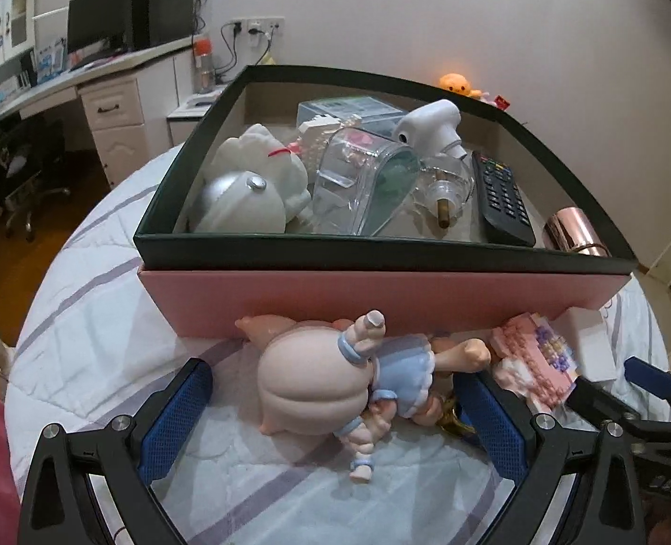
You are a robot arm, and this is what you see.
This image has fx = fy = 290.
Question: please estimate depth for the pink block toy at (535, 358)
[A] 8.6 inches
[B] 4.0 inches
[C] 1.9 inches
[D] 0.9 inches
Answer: B

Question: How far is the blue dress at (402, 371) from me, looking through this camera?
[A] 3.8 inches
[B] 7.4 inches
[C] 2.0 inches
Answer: A

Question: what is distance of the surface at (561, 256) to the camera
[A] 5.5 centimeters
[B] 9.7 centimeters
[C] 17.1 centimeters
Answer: B

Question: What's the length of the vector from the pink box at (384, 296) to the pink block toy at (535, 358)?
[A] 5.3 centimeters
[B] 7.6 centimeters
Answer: B

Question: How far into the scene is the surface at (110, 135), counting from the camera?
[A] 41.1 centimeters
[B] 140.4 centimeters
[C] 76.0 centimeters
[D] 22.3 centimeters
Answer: C

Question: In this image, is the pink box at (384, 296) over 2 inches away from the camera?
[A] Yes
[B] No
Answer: A

